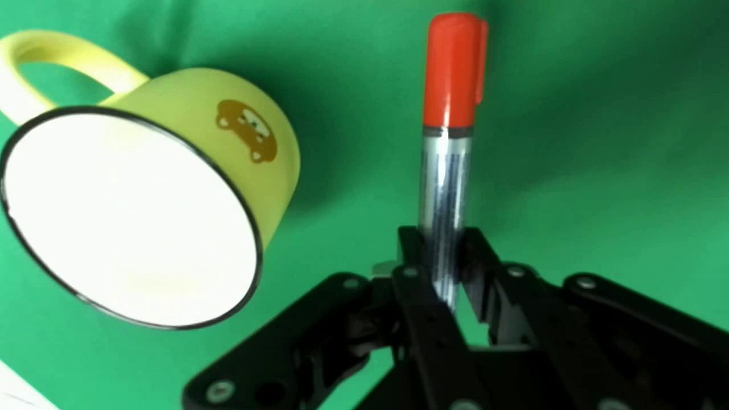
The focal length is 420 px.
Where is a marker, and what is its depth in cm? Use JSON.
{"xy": [459, 30], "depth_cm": 13.7}
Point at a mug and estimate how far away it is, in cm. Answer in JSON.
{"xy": [150, 175], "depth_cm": 14.3}
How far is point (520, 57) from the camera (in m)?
0.184
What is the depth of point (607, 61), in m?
0.181
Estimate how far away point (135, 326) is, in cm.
31.4
